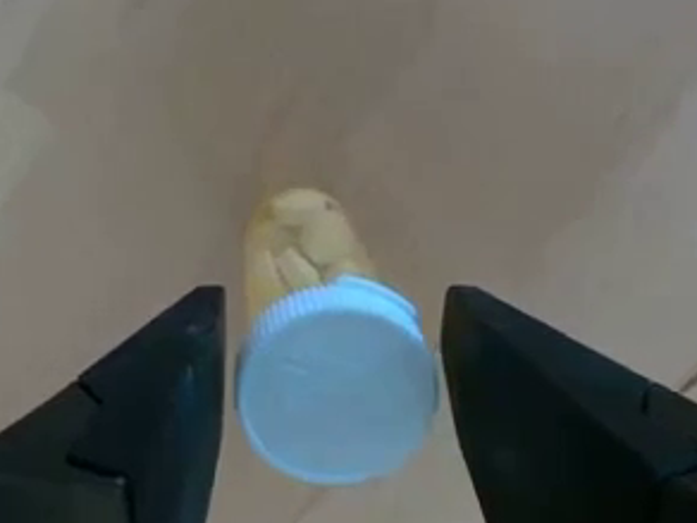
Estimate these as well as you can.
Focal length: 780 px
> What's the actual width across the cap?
That'd be about 2.6 centimetres.
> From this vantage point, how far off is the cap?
The camera is 10.0 centimetres from the cap.
